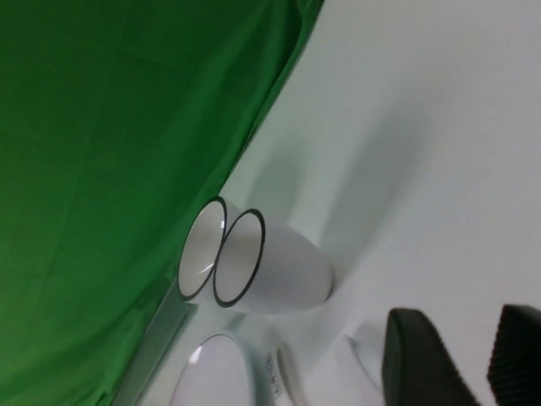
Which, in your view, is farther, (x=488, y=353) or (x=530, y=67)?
(x=530, y=67)

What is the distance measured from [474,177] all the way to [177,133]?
1.392 feet

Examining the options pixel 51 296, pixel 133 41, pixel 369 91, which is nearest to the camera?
pixel 369 91

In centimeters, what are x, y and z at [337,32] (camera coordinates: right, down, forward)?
(7.3, -18.7, 56.7)

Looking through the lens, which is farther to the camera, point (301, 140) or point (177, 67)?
point (177, 67)

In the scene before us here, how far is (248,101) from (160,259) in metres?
0.26

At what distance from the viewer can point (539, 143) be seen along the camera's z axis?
280mm

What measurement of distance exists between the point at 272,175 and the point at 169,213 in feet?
0.61

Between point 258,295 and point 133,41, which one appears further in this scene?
point 133,41

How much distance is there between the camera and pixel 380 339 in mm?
334

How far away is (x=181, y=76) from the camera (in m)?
0.62

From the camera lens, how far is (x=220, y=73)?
0.63 m

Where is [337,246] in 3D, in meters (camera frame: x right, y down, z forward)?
(0.055, 0.035, 0.417)

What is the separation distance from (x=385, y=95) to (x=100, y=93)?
0.35 m

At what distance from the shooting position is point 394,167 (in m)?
0.39

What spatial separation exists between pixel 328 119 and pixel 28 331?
52.8 centimetres

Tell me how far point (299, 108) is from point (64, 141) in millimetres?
288

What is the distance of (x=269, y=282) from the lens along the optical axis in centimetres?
36.0

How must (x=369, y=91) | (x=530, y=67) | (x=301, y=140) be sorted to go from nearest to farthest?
(x=530, y=67) → (x=369, y=91) → (x=301, y=140)

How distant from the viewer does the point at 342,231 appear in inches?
16.43

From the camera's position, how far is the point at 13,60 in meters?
0.57

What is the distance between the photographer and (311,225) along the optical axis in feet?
1.53

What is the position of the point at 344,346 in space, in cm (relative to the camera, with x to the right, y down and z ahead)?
(5.3, 10.2, 36.3)
